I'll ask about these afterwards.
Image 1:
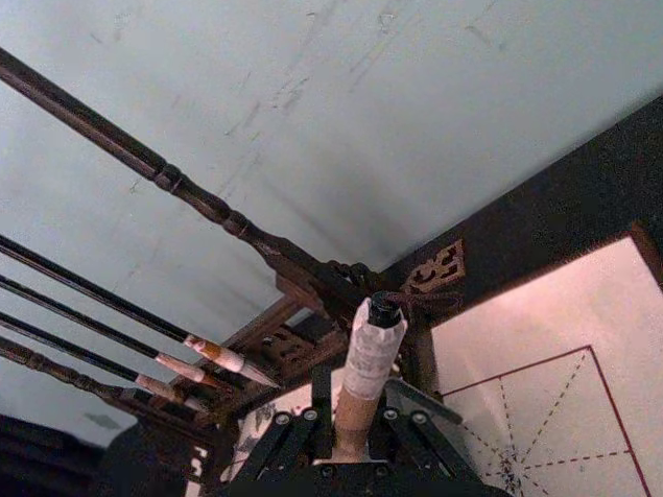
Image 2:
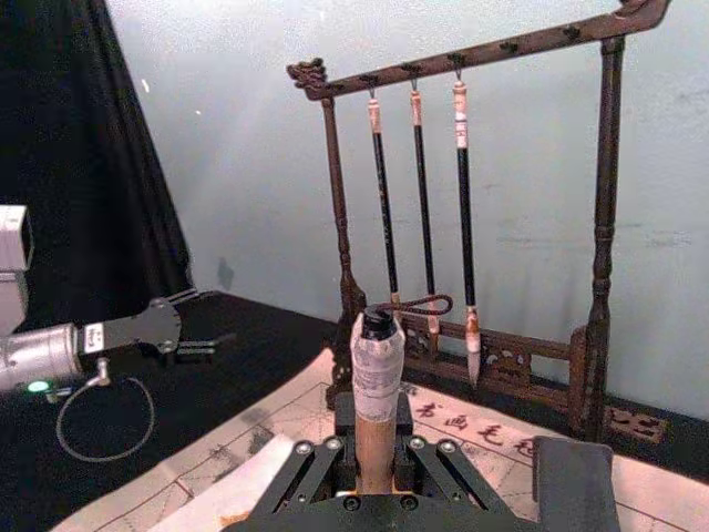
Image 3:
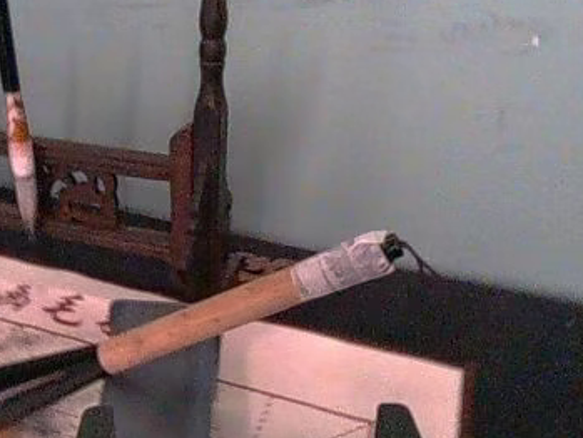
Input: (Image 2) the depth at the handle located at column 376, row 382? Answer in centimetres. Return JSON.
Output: {"value_cm": 11.3}
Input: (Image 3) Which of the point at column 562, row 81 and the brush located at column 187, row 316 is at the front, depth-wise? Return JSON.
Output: {"value": "brush located at column 187, row 316"}
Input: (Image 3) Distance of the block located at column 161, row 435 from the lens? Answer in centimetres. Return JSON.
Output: {"value_cm": 23.8}
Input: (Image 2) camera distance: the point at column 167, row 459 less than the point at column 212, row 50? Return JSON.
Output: {"value": true}
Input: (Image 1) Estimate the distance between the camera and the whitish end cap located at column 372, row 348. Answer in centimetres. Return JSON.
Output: {"value_cm": 12.2}
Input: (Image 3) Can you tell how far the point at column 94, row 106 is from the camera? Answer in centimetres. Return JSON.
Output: {"value_cm": 45.8}
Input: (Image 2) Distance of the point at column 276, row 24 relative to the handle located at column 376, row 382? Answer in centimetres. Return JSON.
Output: {"value_cm": 63.6}
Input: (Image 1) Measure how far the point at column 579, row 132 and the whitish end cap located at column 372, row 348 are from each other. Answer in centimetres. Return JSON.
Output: {"value_cm": 25.2}
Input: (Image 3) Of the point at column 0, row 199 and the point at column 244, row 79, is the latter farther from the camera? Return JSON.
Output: {"value": false}
